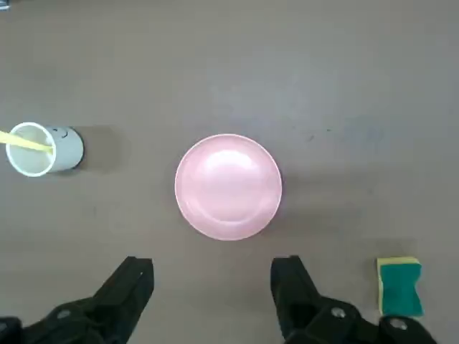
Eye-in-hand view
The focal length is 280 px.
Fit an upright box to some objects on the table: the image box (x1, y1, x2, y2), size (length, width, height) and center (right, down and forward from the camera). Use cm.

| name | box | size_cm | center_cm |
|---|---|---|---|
| green yellow sponge | [377, 257, 424, 317] | [10.4, 7.1, 3.1] | [30.8, 20.7, 50.1] |
| pink plate | [175, 134, 282, 240] | [19.5, 19.5, 1.9] | [-0.3, 3.0, 52.6] |

